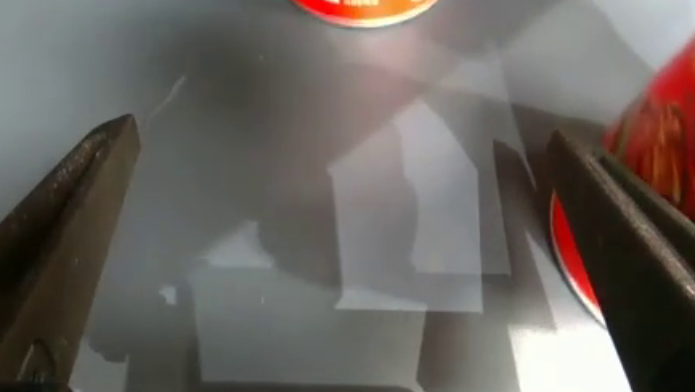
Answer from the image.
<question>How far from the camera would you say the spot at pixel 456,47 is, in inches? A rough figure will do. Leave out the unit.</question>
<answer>7</answer>
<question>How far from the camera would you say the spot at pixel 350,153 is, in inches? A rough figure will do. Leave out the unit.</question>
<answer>6</answer>
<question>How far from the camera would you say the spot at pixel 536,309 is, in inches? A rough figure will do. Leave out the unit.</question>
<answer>6</answer>
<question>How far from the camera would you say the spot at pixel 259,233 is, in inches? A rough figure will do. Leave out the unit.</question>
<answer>6</answer>
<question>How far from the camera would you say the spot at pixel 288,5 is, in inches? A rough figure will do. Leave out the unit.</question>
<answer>7</answer>
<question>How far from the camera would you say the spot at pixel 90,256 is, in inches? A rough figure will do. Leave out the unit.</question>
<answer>4</answer>
